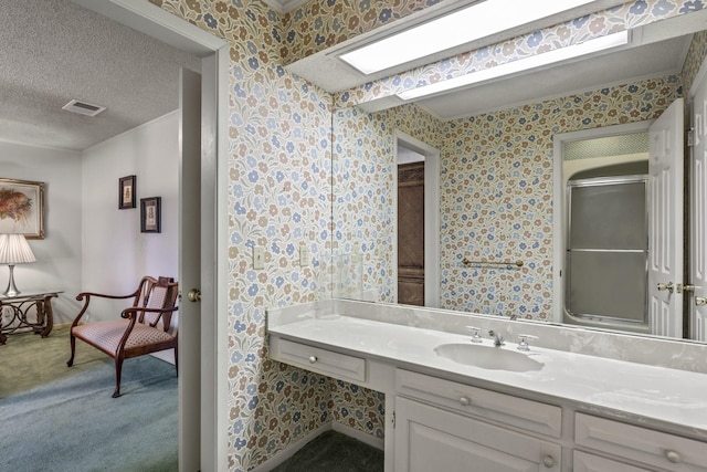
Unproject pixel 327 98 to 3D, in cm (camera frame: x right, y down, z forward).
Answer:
(-16, -83, 213)

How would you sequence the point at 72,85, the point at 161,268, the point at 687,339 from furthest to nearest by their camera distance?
the point at 161,268 > the point at 72,85 > the point at 687,339

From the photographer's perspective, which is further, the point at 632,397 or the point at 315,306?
the point at 315,306

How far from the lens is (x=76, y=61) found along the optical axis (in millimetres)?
2469

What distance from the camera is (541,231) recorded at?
5.04 ft

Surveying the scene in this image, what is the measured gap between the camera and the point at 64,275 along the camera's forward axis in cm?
488

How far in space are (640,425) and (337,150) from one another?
5.99ft

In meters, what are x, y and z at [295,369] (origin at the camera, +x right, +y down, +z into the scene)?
(-0.33, 0.76, 1.99)

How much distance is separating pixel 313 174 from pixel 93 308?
14.9ft

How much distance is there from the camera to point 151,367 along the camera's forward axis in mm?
3367

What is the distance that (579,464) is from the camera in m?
1.01

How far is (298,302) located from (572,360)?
1.32m

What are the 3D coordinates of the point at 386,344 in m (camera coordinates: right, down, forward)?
(0.14, 0.47, 1.54)

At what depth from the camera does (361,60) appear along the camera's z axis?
180cm

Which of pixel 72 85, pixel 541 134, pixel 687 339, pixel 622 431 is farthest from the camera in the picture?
pixel 72 85

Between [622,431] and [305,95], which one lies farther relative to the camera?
[305,95]

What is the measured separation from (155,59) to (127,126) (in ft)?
6.10

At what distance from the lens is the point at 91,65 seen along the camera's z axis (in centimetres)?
253

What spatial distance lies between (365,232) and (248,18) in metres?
1.26

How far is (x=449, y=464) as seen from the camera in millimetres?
1236

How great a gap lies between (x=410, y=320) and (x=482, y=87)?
1202 millimetres

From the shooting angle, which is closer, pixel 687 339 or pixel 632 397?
pixel 632 397

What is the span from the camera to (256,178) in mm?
1738
